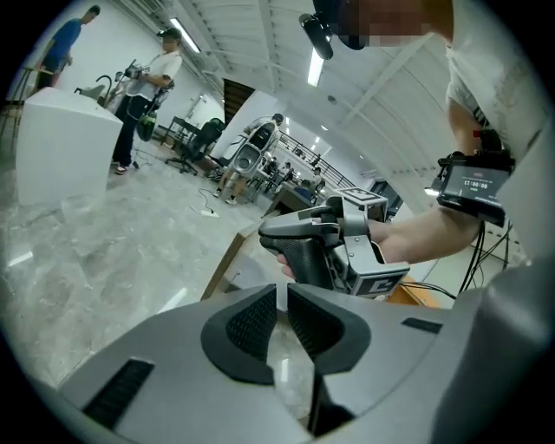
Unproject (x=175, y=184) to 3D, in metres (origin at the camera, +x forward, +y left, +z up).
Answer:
(1.523, 1.460, 0.502)

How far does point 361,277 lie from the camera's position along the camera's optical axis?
10.2 centimetres

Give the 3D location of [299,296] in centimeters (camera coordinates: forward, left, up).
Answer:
(8.5, -1.4, -5.4)

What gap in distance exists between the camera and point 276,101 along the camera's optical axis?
8.824ft

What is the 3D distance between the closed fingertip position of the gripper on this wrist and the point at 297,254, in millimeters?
69

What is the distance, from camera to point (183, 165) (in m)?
2.04

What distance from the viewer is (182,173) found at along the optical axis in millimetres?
1977

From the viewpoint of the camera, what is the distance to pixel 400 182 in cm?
277.4

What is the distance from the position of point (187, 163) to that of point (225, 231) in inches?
76.57

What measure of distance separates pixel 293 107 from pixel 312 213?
3892 millimetres

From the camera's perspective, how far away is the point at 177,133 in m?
2.64

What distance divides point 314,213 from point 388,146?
3523 millimetres

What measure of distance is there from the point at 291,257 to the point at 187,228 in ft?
3.95

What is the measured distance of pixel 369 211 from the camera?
0.16 metres

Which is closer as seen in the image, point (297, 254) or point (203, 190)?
point (297, 254)

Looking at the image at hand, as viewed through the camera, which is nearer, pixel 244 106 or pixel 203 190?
pixel 203 190

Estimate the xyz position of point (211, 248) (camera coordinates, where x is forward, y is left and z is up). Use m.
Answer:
(1.034, 0.587, -0.244)

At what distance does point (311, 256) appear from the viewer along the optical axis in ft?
0.56

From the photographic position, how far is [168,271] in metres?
0.61

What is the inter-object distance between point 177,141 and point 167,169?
1.984ft

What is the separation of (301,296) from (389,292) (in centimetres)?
12.6

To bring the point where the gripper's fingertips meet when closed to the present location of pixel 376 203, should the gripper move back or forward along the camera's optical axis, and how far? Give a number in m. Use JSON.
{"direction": "forward", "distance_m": 0.046}

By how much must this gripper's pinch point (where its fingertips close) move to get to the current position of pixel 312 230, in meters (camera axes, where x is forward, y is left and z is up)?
(0.054, -0.034, 0.040)

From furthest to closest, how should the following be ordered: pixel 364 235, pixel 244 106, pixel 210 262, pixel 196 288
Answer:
pixel 244 106, pixel 210 262, pixel 196 288, pixel 364 235

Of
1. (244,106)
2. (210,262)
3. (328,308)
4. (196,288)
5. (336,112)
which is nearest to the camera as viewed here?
(328,308)

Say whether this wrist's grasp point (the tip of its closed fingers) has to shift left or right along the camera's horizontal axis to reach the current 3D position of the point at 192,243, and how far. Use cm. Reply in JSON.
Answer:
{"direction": "left", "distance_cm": 71.6}
